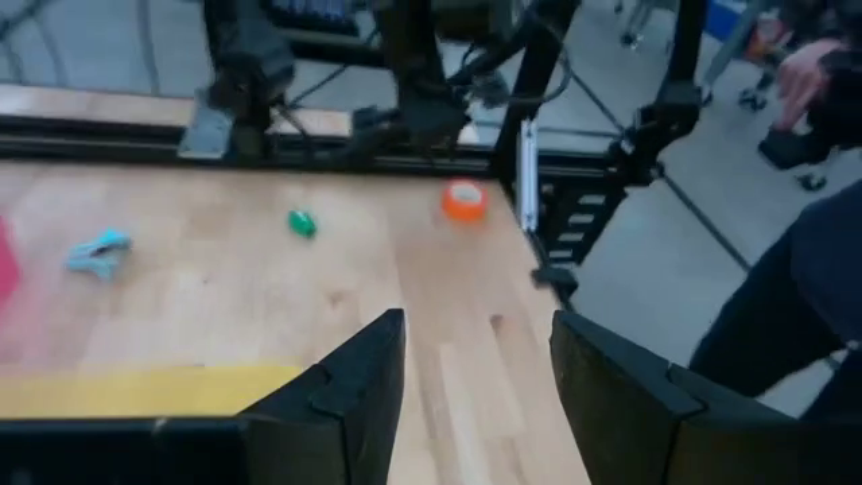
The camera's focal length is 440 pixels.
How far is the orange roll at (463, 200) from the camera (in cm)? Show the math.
True size ≈ 5.9 cm
Edges: (442, 200), (486, 200)
Apparent size = 486 - 442 = 44 px
Distance from the camera = focal length × true size / apparent size = 440 × 5.9 / 44 = 59.0 cm
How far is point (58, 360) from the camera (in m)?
0.357
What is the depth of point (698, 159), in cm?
260.2
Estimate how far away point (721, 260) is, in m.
1.948
